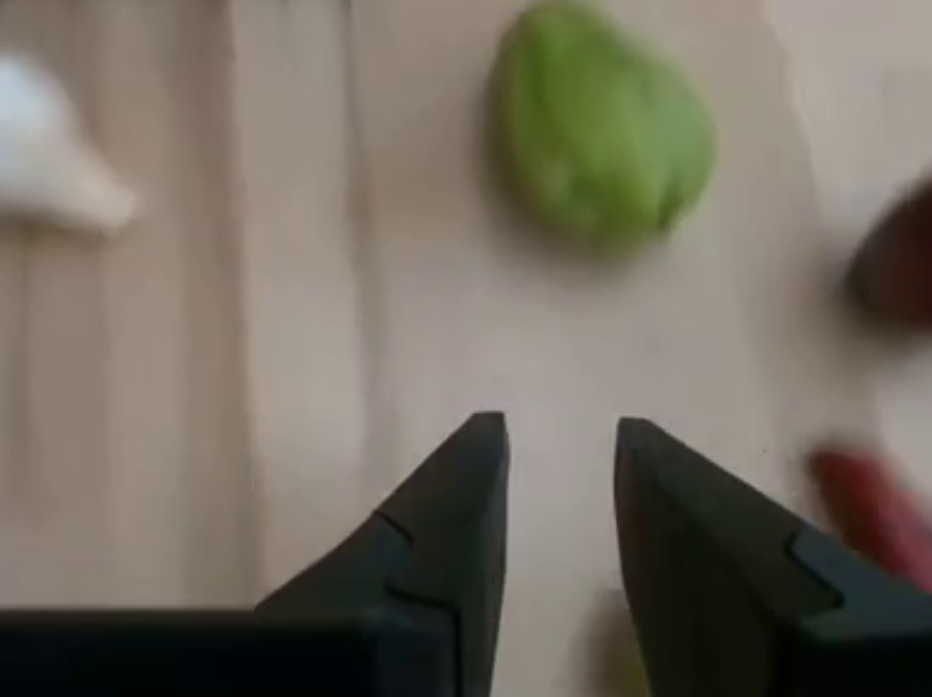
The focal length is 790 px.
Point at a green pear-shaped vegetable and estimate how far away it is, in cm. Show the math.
Pixel: (605, 123)
Edges: (499, 58), (690, 206)
Apparent size = √((690 - 499)² + (206 - 58)²) = 242 px
Physical size ≈ 8.8 cm
Distance = focal length · physical size / apparent size = 790 · 8.8 / 242 = 28.7 cm
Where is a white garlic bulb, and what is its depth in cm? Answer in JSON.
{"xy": [8, 160], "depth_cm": 24.4}
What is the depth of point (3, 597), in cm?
23.8
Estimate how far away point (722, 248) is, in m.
0.32
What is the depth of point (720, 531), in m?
0.07
